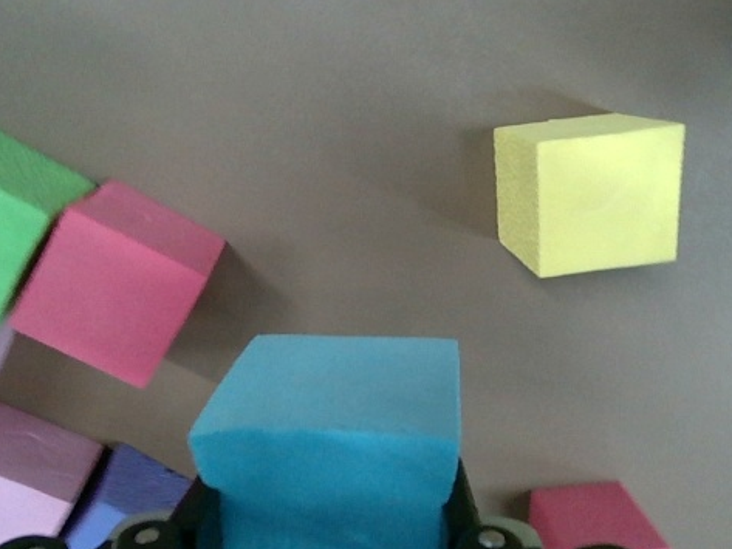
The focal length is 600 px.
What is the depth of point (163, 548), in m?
0.111
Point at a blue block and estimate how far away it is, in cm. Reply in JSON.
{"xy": [136, 486], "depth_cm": 29.9}
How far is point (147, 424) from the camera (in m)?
0.324
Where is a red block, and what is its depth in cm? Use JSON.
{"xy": [115, 285], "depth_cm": 23.8}
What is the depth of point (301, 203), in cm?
29.4
